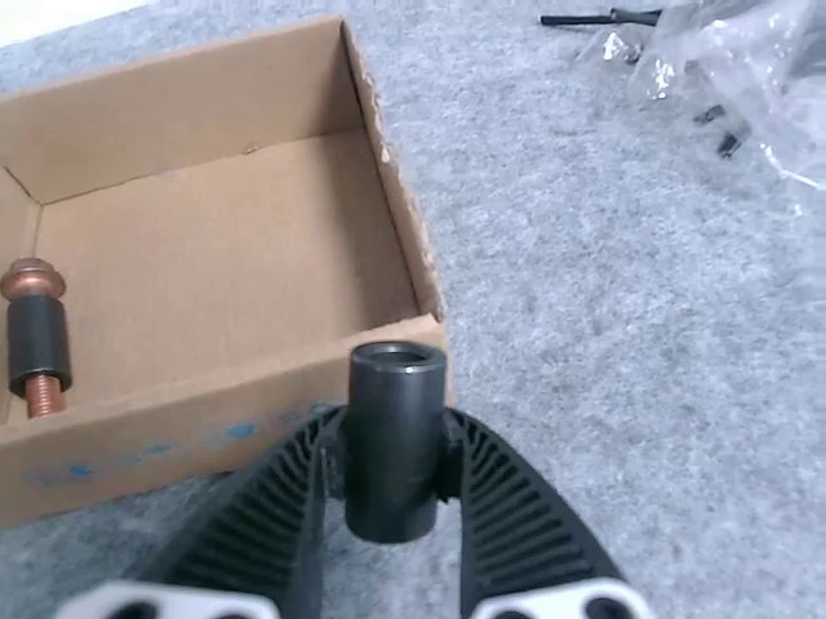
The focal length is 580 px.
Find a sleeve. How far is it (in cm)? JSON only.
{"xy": [394, 388], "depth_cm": 11.0}
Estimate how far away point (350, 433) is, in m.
0.116
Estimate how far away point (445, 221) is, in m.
0.229
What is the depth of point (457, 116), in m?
0.264
